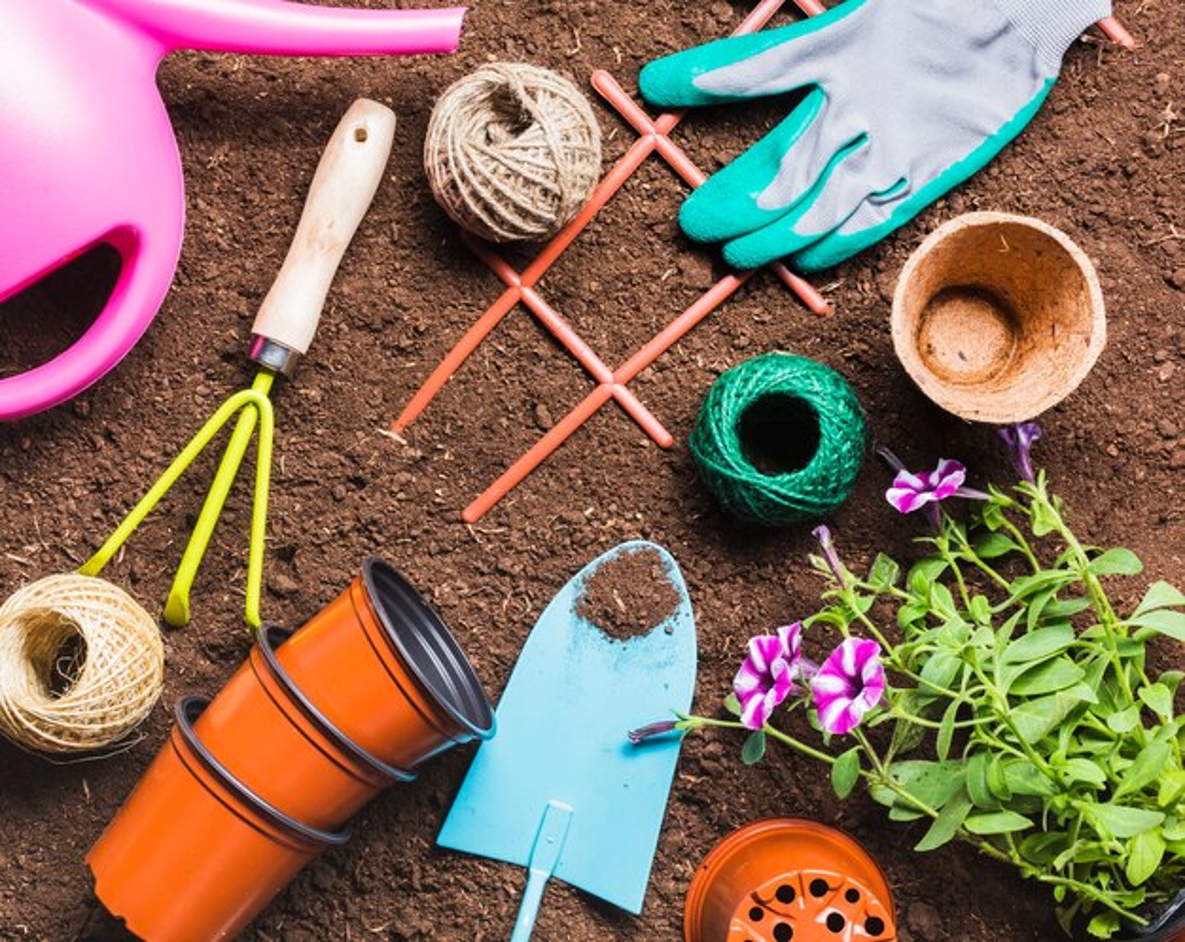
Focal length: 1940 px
How far does the camera sit from the yellow hand fork (centimetres)?
Answer: roughly 91.9 cm
More than 50 cm between the camera and the ball of beige twine seen at (512, 152)?
Answer: yes
Can you measure the green string seen at (788, 413) to point (635, 34) (centimetres)?
Answer: roughly 20.1 cm
From this vantage point, how far off is the green string (centimetres)?
Answer: roughly 93.3 cm
Give me the depth of point (638, 131). I need it in centimetres.
Answer: roughly 94.8 cm
Estimate how far the yellow hand fork seen at (273, 352) lies from the ball of beige twine seen at (512, 152) in the physical scene. I need it in centimetres.
Answer: roughly 14.9 cm
Estimate depth: point (311, 443). I need it in centimetres.
Answer: roughly 94.7 cm
